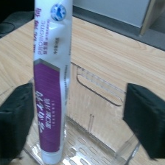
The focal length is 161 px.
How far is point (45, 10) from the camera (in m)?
0.127
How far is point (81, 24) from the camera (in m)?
0.420
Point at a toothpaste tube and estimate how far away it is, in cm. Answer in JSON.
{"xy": [52, 87], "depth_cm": 15.8}
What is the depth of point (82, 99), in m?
0.197
